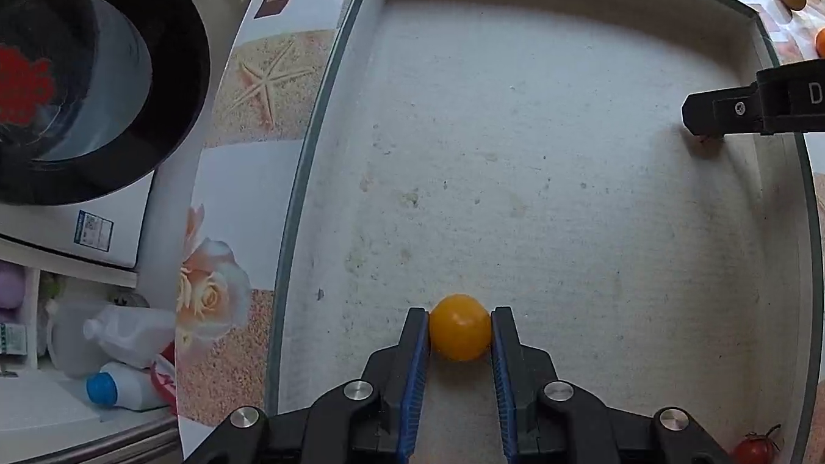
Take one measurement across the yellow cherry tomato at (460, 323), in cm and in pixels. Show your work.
Actual size ≈ 2.1 cm
Edges: (460, 294), (460, 360)
Size in the image = 360 - 294 = 66 px
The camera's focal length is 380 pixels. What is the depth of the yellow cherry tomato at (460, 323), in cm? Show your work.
Depth = focal length · actual size / size in the image = 380 · 2.1 / 66 = 12.1 cm
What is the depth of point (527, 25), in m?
0.161
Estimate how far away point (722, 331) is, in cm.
13.0
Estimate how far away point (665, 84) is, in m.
0.157
